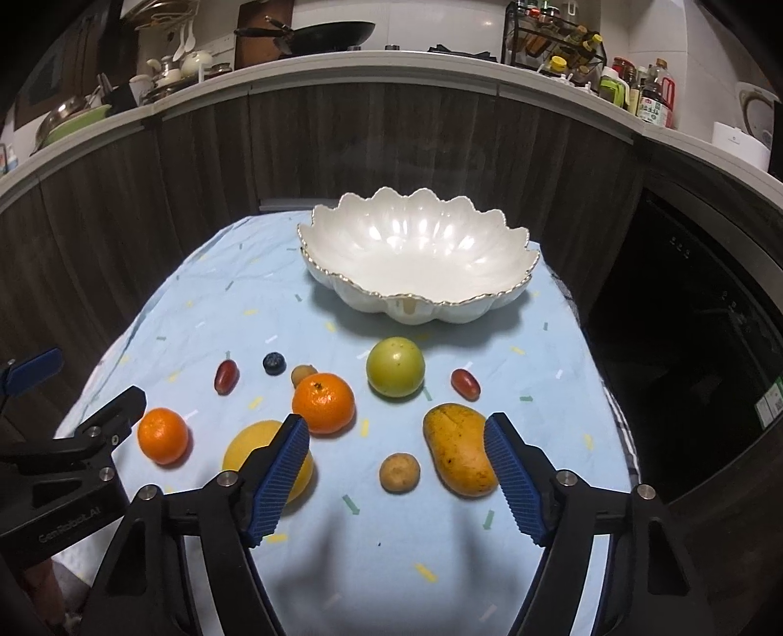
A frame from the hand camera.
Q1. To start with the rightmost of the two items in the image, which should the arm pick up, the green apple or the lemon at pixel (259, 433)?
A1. The green apple.

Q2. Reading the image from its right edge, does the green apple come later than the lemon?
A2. No.

